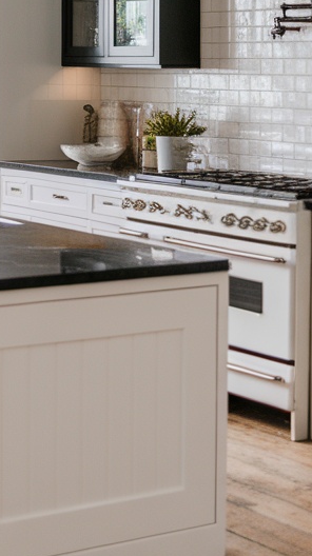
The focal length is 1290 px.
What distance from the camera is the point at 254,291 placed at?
520 centimetres

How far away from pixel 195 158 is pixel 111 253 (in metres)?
2.82

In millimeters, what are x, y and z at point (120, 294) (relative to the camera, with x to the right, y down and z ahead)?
(-94, 42, 3451)

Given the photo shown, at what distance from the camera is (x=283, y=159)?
6.03m

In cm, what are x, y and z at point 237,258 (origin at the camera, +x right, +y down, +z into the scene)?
(33, -8, 527)

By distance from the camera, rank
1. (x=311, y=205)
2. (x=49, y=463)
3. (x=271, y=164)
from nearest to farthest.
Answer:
(x=49, y=463) < (x=311, y=205) < (x=271, y=164)

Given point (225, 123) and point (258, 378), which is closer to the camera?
point (258, 378)

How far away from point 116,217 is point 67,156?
863mm

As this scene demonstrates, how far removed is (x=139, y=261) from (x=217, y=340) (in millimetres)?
338

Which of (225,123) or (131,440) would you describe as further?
(225,123)

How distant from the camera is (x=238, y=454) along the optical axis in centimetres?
492

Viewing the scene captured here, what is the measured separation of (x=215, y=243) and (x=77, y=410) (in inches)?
81.1

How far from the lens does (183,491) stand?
12.1ft

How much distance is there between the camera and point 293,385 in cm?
510

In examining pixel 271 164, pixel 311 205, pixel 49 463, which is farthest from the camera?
pixel 271 164

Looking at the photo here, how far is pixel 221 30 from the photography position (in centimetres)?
630

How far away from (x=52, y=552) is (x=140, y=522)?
0.91 ft

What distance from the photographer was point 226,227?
5.33m

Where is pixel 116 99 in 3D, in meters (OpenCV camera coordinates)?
(-0.22, -1.01, 7.26)

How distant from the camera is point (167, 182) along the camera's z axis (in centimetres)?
568

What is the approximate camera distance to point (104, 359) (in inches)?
136

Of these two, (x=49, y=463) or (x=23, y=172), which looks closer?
(x=49, y=463)

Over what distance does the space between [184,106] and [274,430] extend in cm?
203
